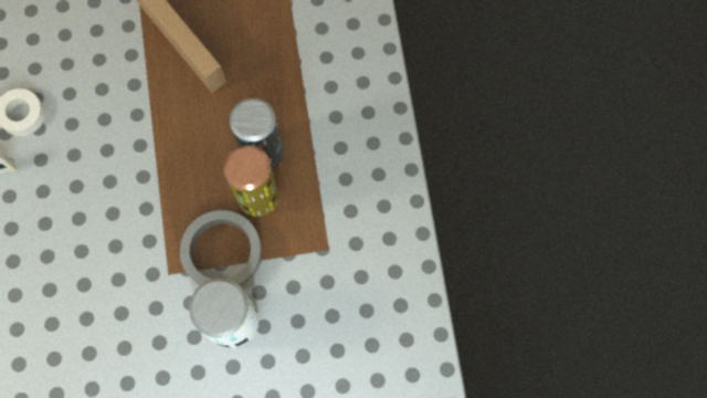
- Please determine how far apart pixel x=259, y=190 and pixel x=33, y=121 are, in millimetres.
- ~340 mm
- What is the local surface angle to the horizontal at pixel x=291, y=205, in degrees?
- ~0 deg
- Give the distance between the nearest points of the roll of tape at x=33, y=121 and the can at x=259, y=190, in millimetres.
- ~276 mm
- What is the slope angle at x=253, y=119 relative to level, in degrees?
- ~0 deg
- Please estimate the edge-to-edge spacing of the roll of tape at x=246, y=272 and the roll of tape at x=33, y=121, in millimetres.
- ~248 mm
